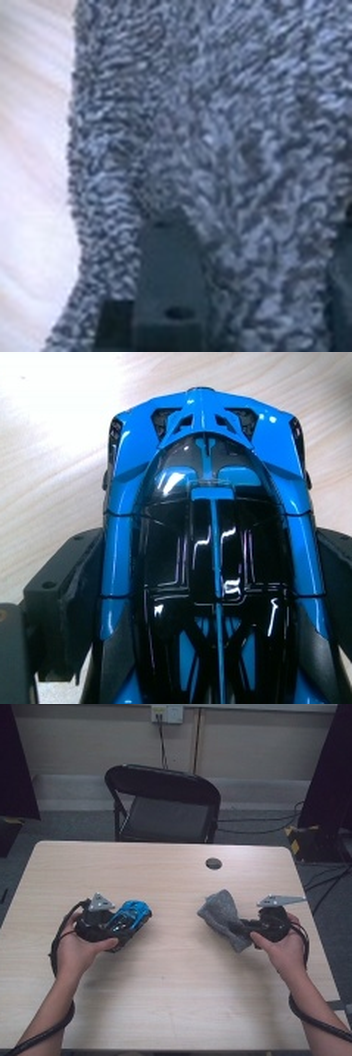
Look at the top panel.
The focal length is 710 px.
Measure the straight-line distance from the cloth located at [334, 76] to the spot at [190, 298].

3.5cm.

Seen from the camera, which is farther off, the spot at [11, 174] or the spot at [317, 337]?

The spot at [11, 174].

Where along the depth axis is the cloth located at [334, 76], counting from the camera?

9.2cm.

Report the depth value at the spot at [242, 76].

9.8cm.

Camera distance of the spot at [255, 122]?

9.4cm.

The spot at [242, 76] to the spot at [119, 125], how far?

3.1cm.

